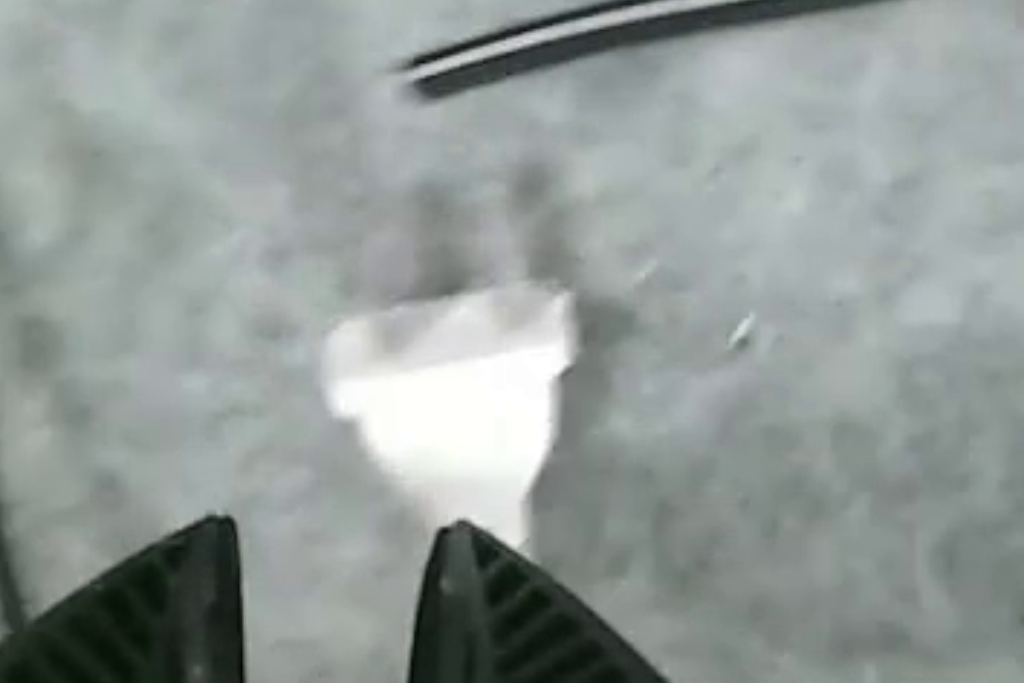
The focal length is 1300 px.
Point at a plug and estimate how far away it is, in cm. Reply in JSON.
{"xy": [452, 397], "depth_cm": 14.5}
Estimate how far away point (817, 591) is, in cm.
14.9
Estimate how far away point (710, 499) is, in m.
0.146
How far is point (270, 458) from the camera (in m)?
0.153
